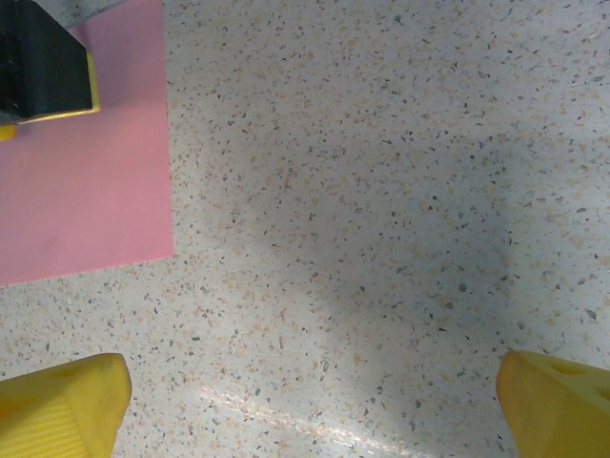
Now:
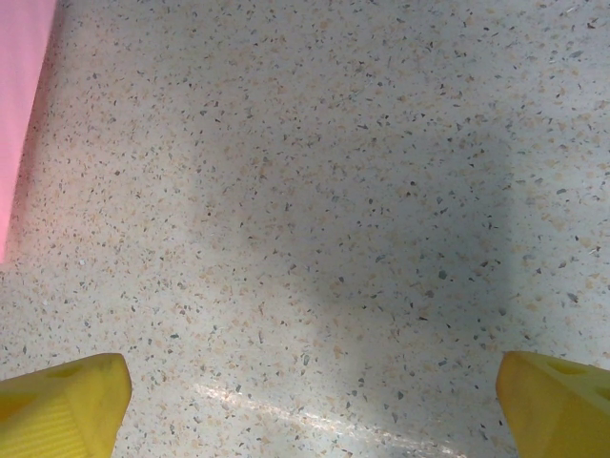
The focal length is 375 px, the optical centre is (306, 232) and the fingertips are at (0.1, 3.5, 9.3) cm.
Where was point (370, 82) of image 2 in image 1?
[395, 99]
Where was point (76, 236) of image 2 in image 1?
[102, 238]
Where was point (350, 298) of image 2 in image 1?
[370, 307]
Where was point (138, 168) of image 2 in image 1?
[165, 175]
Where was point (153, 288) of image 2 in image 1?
[177, 291]
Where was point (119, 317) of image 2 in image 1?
[142, 318]
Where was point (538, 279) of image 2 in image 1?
[556, 294]
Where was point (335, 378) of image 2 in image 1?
[354, 385]
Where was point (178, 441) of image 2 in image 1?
[196, 442]
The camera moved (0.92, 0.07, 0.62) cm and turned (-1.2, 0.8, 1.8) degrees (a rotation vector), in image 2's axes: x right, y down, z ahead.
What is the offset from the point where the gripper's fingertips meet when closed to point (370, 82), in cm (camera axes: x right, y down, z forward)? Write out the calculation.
In image 1: (395, 99)
Lens distortion: small
With the camera's turn undone = (395, 99) rotated by (1.2, -0.8, -1.8) degrees = (386, 88)
Disparity in x = 386 - 370 = 16 px
Pixels from centre = 386 - 306 = 80 px
Depth = (focal length * move right - pixels from centre * move ahead) / disparity = (375 * 0.92 - 80 * 0.62) / 16 = (345 - 49.6) / 16 = 295.4 / 16 = 18.5 cm
Right of the camera = (x - centre x) * depth / focal length = (370 - 306) * 18.5 / 375 = 3.2 cm
Down from the camera = (y - centre y) * depth / focal length = (82 - 232) * 18.5 / 375 = -7.4 cm
Offset = (right, down, depth) - fingertips = (3.2, -7.4, 18.5) - (0.1, 3.5, 9.3) = (3.1, -10.9, 9.2) cm
If I closed now, would that point be between the fingertips? no
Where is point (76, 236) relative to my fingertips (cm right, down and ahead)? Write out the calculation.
In image 1: (102, 238)
Lens distortion: small
With the camera's turn undone = (102, 238) rotated by (1.2, -0.8, -1.8) degrees = (95, 237)
Disparity in x = 95 - 76 = 19 px
Pixels from centre = 95 - 306 = -211 px
Depth = (focal length * move right - pixels from centre * move ahead) / disparity = (375 * 0.92 - (-211) * 0.62) / 19 = (345 - (-130.82)) / 19 = 475.82 / 19 = 25.0 cm
Right of the camera ≈ -15.5 cm
Down from the camera ≈ 0.2 cm
Offset = (right, down, depth) - fingertips = (-15.5, 0.2, 25.0) - (0.1, 3.5, 9.3) = (-15.6, -3.3, 15.7) cm
If I closed now, would that point be between the fingertips? no
